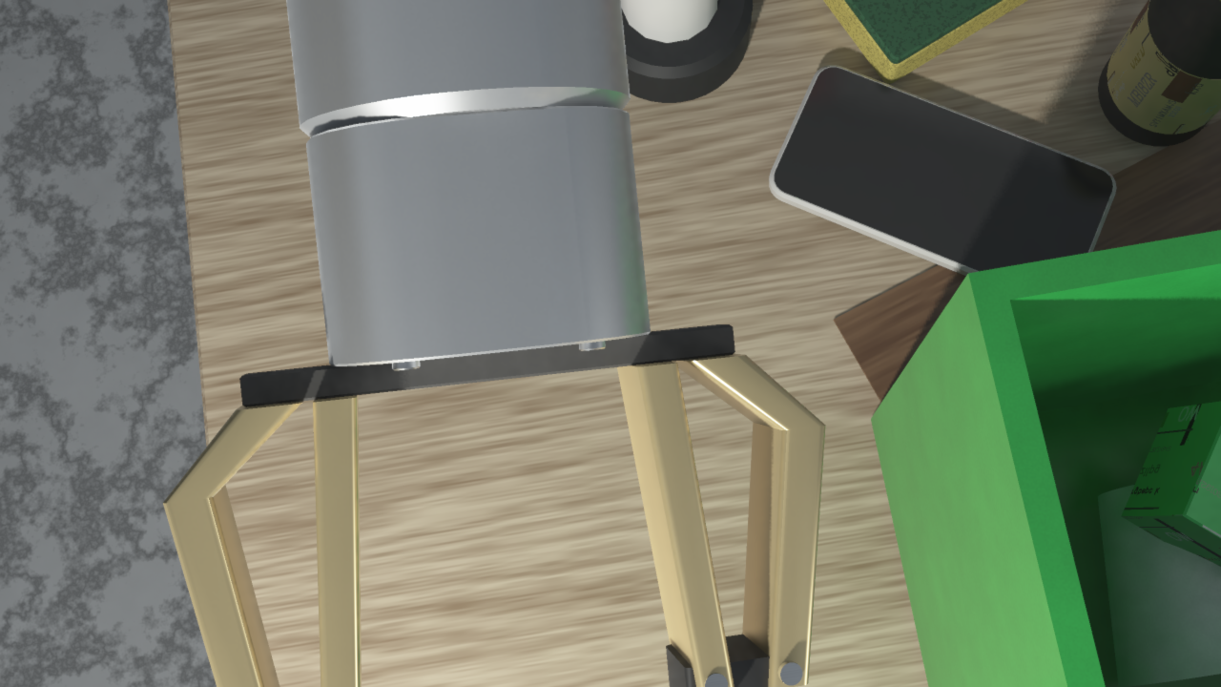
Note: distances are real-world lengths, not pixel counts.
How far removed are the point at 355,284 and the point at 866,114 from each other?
0.45m

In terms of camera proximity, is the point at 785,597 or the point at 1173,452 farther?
the point at 1173,452

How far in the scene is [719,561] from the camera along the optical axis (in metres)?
0.62

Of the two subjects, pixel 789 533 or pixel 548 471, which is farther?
pixel 548 471

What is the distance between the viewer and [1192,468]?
0.52 meters

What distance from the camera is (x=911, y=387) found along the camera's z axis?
20.98 inches

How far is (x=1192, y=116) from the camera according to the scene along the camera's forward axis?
62.6 centimetres

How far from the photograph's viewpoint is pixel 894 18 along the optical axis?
653mm

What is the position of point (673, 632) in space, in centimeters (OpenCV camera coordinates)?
(1.3, 5.9, 28.9)

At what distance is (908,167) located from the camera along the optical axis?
2.145 ft

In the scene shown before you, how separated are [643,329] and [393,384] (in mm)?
49

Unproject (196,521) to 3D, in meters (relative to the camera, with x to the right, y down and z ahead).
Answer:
(-0.075, 0.032, 0.258)

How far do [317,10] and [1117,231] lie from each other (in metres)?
0.49

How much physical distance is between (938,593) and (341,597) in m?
0.34

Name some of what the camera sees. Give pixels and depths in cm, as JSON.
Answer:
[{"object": "phone", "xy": [935, 177], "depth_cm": 65.2}]

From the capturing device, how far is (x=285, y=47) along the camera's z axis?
695 mm

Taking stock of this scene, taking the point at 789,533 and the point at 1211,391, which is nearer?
the point at 789,533

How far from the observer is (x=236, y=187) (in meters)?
0.68
